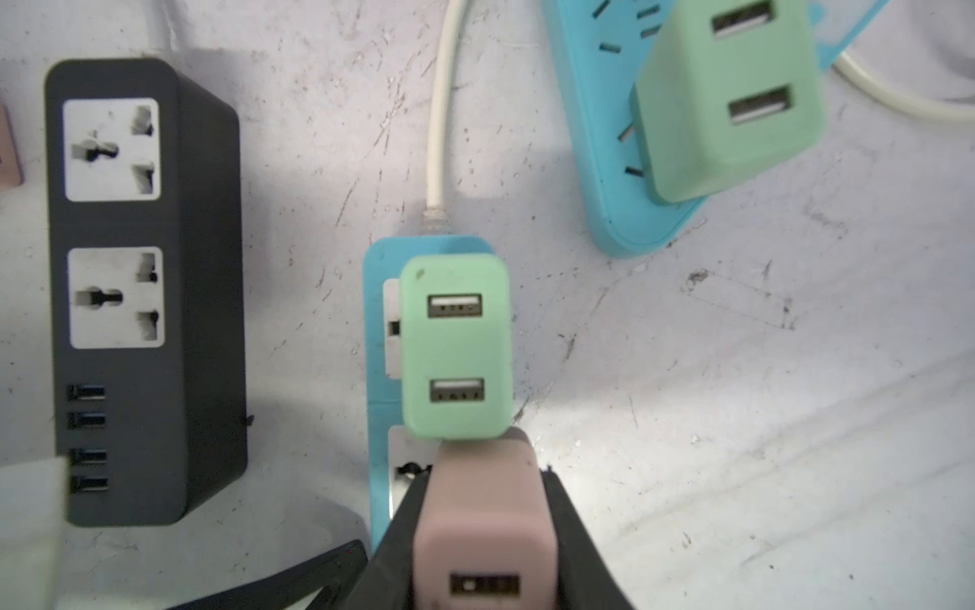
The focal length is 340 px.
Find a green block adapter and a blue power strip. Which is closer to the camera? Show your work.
Green block adapter: pixel (455, 291), depth ≈ 7.8 cm
Blue power strip: pixel (597, 32), depth ≈ 12.2 cm
Compare the depths: 7.8 < 12.2
Closer: green block adapter
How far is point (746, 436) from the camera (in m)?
0.156
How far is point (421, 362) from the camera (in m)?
0.078
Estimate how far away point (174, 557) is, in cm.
15.6
